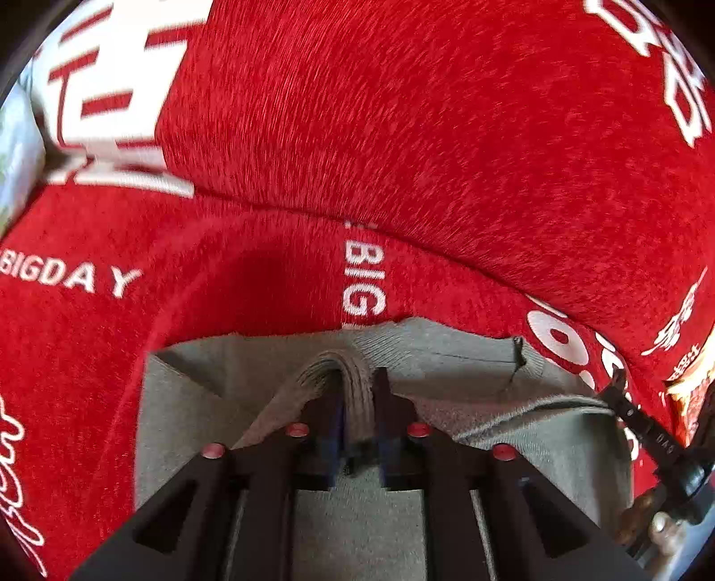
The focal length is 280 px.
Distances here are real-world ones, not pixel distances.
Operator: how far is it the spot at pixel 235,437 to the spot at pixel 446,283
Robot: Around 21.3 cm.
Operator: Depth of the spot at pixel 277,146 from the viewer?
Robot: 16.2 cm, roughly.
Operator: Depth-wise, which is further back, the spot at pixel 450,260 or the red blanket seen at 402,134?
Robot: Farther: the spot at pixel 450,260
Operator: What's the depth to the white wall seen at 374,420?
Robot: This image doesn't seem to have a white wall in it.
